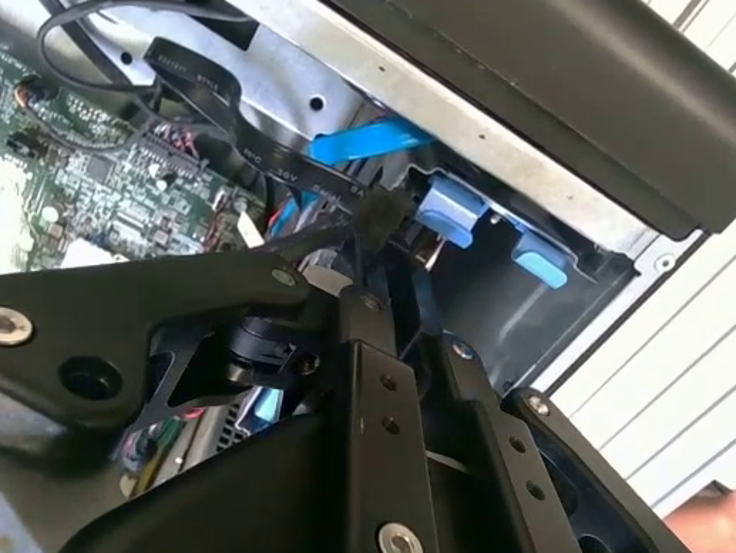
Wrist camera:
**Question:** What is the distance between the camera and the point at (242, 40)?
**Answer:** 19.2 cm

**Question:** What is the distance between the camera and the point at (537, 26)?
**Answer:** 12.4 cm

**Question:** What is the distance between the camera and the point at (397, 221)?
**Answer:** 12.7 cm

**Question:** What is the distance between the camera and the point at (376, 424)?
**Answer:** 8.3 cm

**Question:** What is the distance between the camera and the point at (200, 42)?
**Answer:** 19.2 cm

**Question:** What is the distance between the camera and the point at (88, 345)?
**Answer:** 7.2 cm

